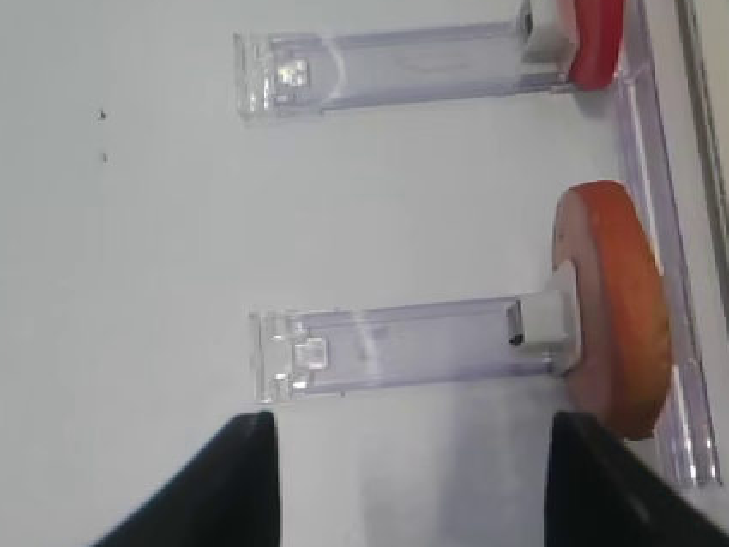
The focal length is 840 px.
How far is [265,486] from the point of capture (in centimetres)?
10.9

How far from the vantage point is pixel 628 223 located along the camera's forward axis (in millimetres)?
266

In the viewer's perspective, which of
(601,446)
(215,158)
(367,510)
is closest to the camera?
(601,446)

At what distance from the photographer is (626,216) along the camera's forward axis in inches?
10.53

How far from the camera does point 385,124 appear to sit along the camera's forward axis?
377 mm

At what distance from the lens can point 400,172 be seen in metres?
0.372

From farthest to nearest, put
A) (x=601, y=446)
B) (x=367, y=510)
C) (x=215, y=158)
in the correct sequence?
(x=215, y=158) → (x=367, y=510) → (x=601, y=446)

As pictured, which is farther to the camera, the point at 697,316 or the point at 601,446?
the point at 697,316

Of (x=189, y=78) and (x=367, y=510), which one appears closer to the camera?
(x=367, y=510)

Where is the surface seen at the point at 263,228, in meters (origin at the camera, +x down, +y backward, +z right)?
(-0.020, -0.369, -0.044)

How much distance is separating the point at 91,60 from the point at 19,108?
3.8 centimetres

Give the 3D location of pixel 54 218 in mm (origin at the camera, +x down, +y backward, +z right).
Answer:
(-24, -375, -135)

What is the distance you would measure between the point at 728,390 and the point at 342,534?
170mm

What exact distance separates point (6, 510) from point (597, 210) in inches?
10.25

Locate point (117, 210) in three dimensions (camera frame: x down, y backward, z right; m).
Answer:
(-0.028, -0.374, -0.108)

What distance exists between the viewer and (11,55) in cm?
39.2

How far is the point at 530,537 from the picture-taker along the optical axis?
336mm

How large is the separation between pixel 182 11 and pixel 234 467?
33.5cm

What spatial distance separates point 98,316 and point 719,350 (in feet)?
0.862

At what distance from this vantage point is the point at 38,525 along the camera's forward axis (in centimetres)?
34.8

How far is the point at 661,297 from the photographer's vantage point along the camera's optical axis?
0.257 m

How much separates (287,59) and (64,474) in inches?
7.94

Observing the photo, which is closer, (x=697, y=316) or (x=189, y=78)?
(x=697, y=316)
